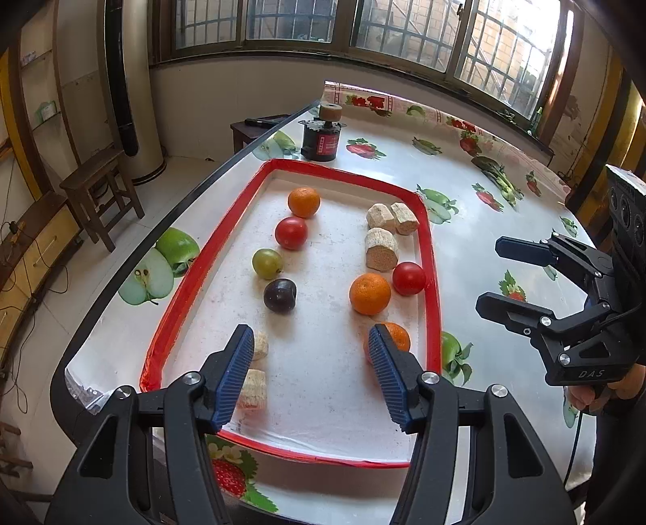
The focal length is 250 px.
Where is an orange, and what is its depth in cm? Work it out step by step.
Position in the image: (303, 201)
Opposite edges: (288, 202), (320, 202)
Size in the image = 320 - 288 = 32 px
Actual size: about 3.5 cm
Depth = focal length * actual size / size in the image = 250 * 3.5 / 32 = 27.3 cm
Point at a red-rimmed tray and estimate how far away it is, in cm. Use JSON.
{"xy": [326, 412], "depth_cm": 15.6}
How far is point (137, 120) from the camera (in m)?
1.18
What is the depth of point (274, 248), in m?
0.24
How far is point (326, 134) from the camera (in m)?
0.34
